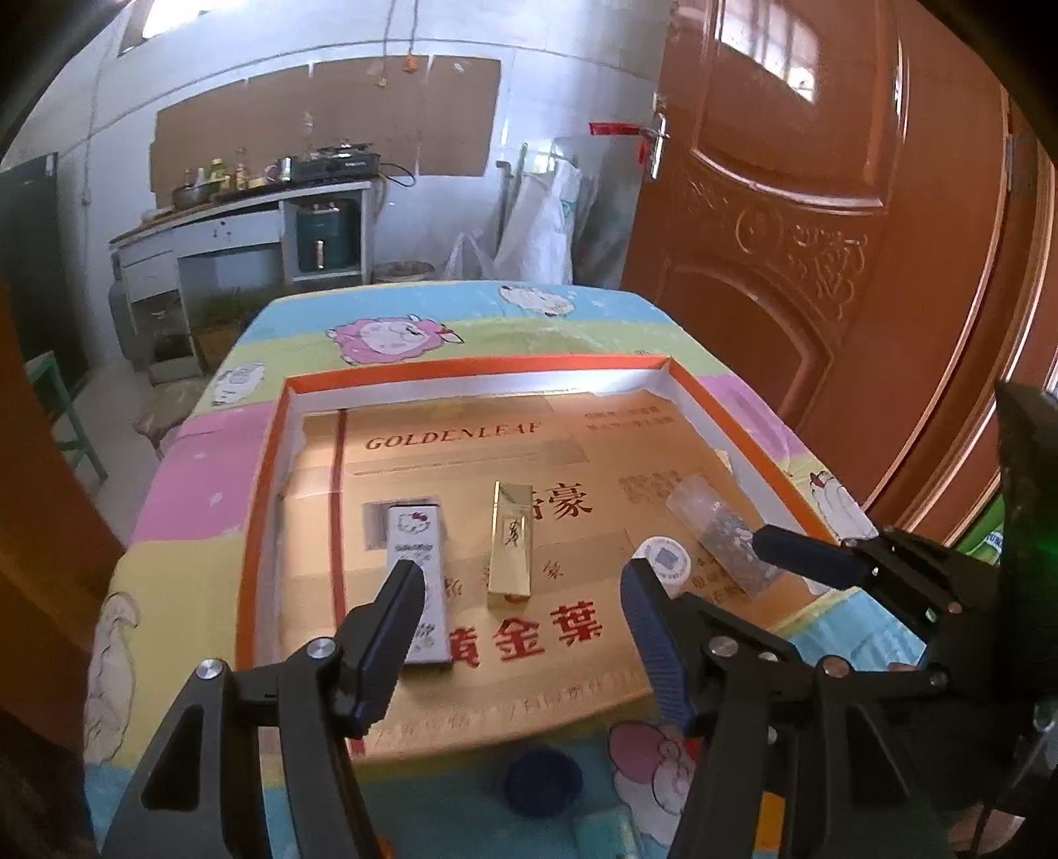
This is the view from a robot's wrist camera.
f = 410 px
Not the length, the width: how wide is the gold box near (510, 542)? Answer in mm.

About 18 mm.

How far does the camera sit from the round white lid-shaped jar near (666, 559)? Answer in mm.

Around 188 mm.

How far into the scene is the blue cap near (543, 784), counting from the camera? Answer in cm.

Its depth is about 11.1 cm.

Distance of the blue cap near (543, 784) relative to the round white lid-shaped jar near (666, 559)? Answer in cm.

Around 12.0 cm.

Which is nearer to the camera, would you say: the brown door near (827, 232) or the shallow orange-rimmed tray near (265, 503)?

Closer: the shallow orange-rimmed tray

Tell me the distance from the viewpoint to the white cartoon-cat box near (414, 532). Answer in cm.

Close to 17.9 cm.

